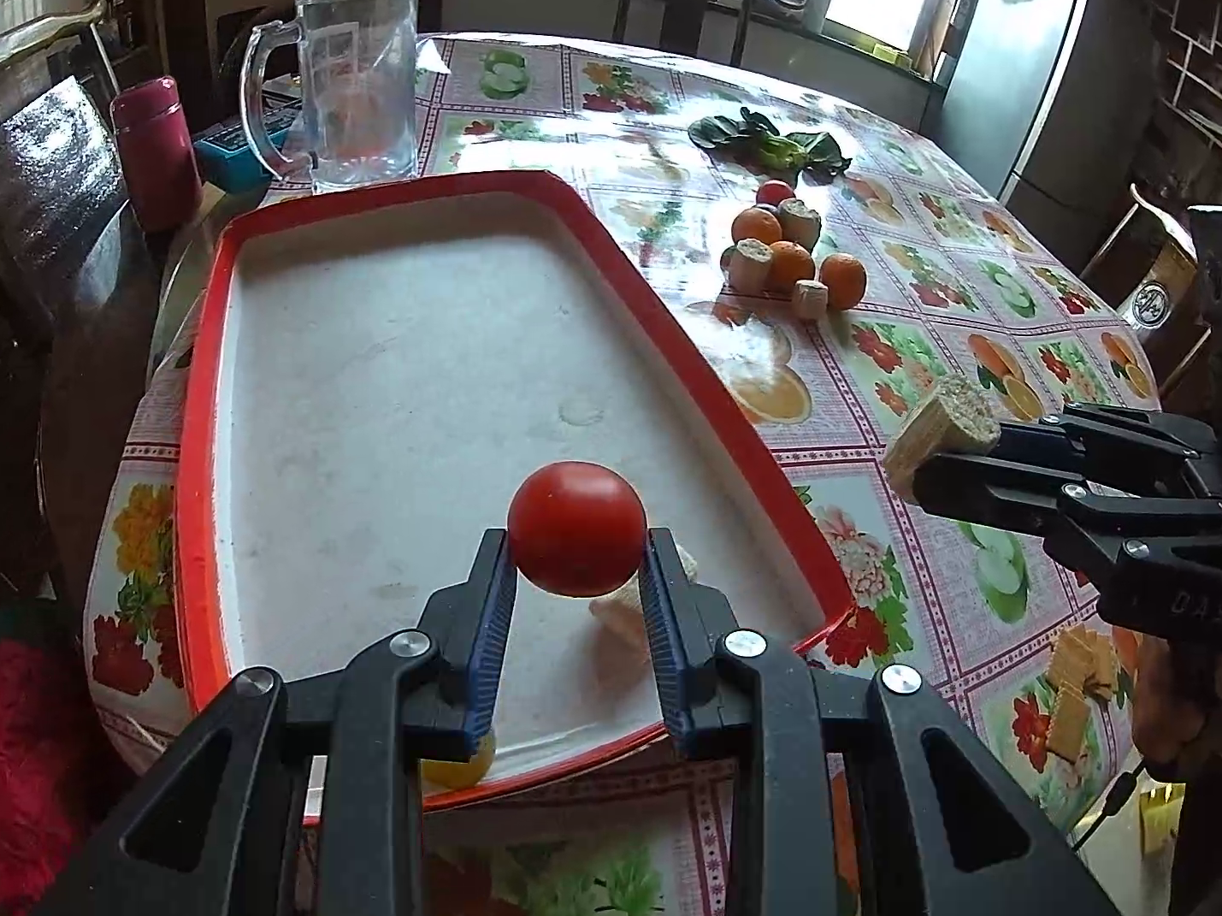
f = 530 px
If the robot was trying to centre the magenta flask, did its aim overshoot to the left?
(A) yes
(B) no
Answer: (B) no
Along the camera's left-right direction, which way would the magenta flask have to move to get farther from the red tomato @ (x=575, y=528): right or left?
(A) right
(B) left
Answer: (B) left
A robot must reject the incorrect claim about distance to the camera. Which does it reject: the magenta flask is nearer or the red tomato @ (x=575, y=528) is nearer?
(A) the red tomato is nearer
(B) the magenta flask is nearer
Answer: (B) the magenta flask is nearer
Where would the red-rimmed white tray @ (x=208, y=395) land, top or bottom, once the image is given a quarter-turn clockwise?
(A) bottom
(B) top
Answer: (B) top
